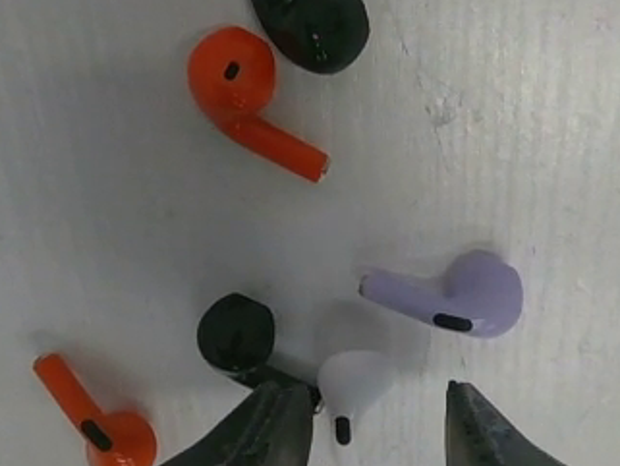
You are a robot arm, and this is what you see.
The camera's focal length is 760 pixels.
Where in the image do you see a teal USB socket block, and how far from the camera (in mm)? I'd need a view that shows the teal USB socket block, and this one doesn't.
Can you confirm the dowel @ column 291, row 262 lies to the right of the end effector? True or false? I don't see any dowel in this image.
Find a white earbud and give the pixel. column 352, row 391
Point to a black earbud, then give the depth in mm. column 238, row 333, 156 millimetres
